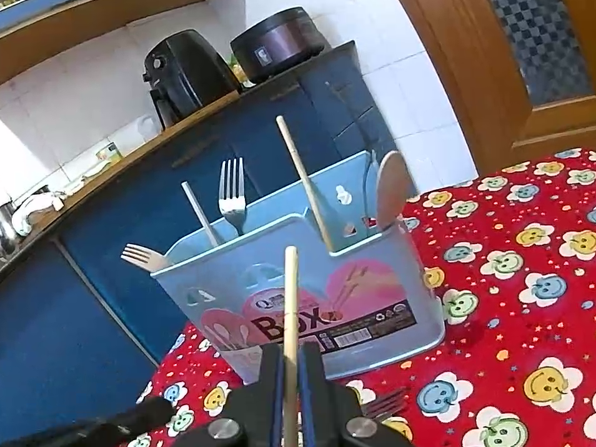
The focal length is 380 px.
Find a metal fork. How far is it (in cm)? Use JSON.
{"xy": [232, 193], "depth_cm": 31.4}
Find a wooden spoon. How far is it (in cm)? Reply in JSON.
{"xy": [391, 193], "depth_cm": 20.6}
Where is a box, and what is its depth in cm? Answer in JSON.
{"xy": [337, 324], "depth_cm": 27.2}
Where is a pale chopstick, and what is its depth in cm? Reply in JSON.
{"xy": [200, 215], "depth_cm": 32.4}
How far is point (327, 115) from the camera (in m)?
1.198
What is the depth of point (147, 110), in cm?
128.4
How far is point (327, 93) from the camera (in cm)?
121.3
